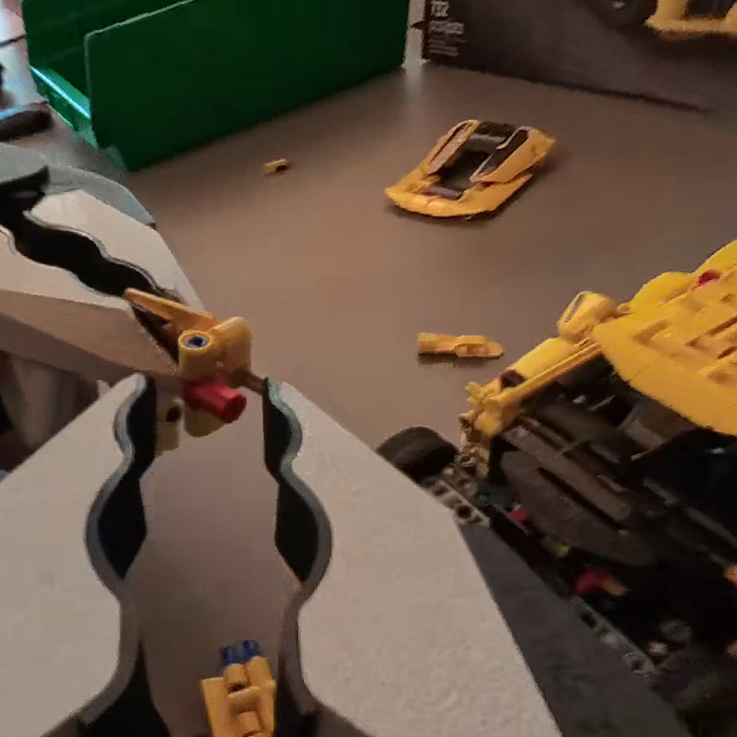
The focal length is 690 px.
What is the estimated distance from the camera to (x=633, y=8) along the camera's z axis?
1.717ft

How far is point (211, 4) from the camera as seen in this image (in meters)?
0.51

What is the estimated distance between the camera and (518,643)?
0.259ft

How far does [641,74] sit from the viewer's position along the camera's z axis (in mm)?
537
